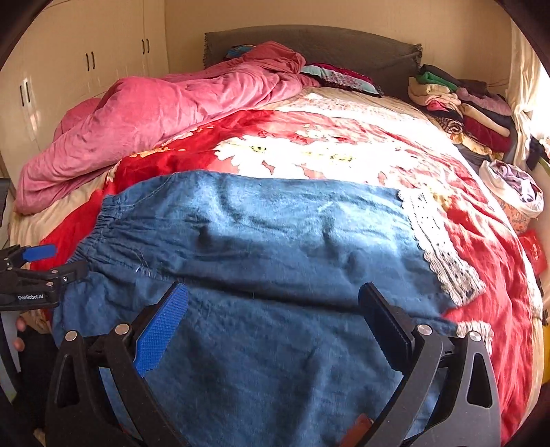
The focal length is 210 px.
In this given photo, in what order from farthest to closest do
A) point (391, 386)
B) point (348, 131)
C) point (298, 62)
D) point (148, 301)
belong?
point (298, 62) → point (348, 131) → point (148, 301) → point (391, 386)

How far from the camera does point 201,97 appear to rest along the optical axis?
0.505m

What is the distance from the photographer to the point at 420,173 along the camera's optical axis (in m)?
0.348

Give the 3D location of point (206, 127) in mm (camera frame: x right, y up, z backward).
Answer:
(-187, 279, -528)

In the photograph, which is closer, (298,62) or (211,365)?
(211,365)

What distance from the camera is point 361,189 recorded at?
29.1 cm

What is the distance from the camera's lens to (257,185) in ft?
0.933

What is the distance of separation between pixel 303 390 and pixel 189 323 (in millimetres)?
107

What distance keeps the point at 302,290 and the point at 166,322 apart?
117mm

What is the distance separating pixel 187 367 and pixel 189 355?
0.011 metres

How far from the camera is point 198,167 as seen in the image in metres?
0.311

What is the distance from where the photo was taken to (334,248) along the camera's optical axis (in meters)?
0.215

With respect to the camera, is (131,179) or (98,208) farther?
(131,179)

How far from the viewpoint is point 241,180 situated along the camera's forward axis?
0.287 m

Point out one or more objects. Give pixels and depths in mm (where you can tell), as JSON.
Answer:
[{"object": "crumpled pink quilt", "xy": [155, 113], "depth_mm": 401}, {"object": "dark headboard", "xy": [309, 45]}, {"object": "pants", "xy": [258, 241], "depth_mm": 213}]

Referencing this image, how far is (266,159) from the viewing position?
33.9 centimetres

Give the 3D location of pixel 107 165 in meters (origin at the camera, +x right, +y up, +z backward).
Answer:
(-0.413, 0.151, -0.391)

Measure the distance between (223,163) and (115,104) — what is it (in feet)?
1.079
